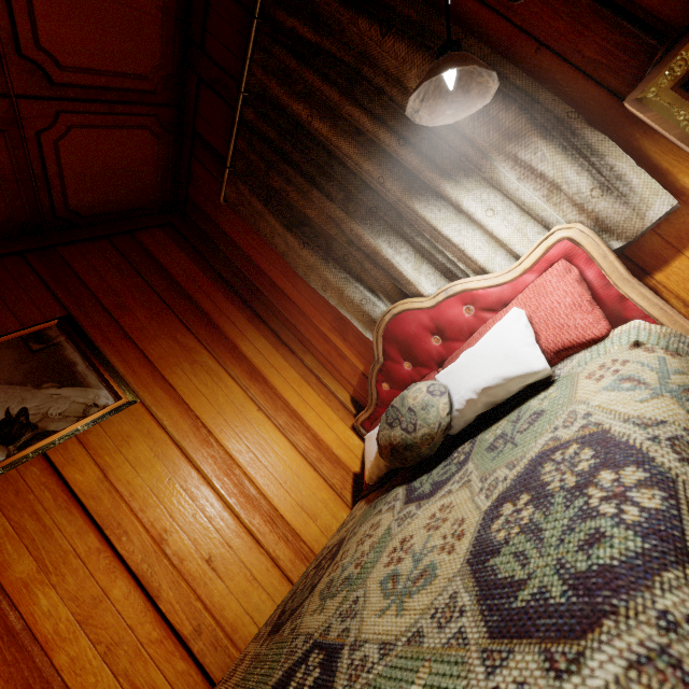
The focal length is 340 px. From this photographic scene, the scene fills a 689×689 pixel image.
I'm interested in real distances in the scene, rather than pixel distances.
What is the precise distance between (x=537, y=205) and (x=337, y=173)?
885 millimetres

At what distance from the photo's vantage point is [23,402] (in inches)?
60.7

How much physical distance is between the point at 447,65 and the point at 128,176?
219 cm

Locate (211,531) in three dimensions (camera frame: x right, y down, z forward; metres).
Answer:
(-0.60, 0.85, 1.57)

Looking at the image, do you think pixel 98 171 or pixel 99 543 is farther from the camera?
pixel 98 171

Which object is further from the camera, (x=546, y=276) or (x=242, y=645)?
(x=242, y=645)

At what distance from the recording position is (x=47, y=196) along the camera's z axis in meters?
1.96

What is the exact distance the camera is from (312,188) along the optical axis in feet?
5.48

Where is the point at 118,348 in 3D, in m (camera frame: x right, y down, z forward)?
(-1.23, 0.02, 1.88)

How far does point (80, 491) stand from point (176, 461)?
0.37m

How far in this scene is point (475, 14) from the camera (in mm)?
1145

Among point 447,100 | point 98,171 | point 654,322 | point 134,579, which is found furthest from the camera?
point 98,171

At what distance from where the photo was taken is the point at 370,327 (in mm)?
1844

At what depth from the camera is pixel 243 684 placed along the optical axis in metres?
0.98

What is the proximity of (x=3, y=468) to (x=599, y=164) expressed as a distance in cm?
241

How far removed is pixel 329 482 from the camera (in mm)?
1934

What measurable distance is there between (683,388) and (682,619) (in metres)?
0.48

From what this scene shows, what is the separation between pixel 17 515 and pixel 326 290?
1.62 meters

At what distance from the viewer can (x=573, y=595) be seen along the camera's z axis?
404 millimetres

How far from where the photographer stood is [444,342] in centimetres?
155

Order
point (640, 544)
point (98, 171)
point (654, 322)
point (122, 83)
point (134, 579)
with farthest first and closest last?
point (98, 171) > point (122, 83) > point (134, 579) > point (654, 322) > point (640, 544)

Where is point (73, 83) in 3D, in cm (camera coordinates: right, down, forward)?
(-132, -127, 168)

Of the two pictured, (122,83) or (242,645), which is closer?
(242,645)
